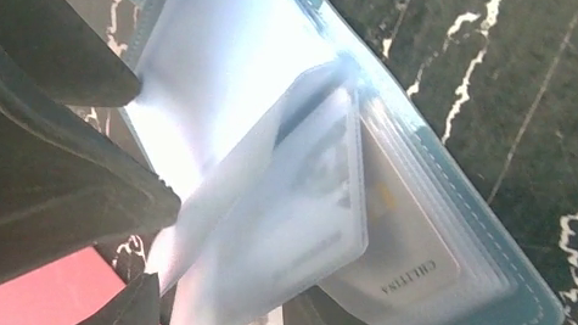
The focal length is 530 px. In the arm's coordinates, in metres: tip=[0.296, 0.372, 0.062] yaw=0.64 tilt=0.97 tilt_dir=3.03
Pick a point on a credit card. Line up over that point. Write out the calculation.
Credit card: at (398, 261)
Spot straight below the gripper: (233, 266)
Gap right in the picture ≈ 0.036 m
Gap up in the picture ≈ 0.003 m
Picture right, in the arm's axes = (cos(yaw), sin(yaw)) = (cos(0.64), sin(0.64)) = (0.802, 0.597)
Picture up, in the arm's axes = (-sin(yaw), cos(yaw)) = (-0.597, 0.802)
Move = gap right · picture right + gap up · picture up = 0.036 · (0.802, 0.597) + 0.003 · (-0.597, 0.802) = (0.027, 0.024) m
Goal = tip + move = (0.296, 0.372) + (0.027, 0.024) = (0.323, 0.396) m
Length of the move = √(0.027² + 0.024²) = 0.036 m
Lined up before moving (within 0.02 m)? 0.036 ≥ 0.02, so no
